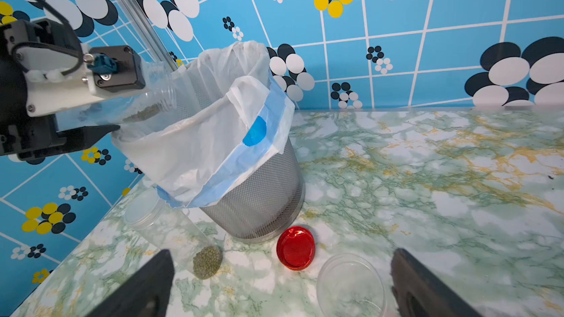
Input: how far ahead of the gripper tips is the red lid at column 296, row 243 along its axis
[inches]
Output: Roughly 8.0 inches ahead of the tips.
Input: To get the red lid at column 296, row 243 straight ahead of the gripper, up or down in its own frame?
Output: It's down.
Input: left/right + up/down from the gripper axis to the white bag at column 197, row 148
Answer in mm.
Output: Shift 90 millimetres left and 38 millimetres down.
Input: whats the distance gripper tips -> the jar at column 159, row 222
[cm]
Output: Approximately 28.1 centimetres.
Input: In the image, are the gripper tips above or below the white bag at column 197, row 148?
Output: The gripper tips appear below the white bag at column 197, row 148 in the image.
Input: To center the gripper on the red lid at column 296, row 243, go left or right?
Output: Looks like right.
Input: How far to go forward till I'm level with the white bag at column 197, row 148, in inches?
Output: Roughly 6.1 inches ahead of the tips.
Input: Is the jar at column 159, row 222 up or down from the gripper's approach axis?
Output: Go down.
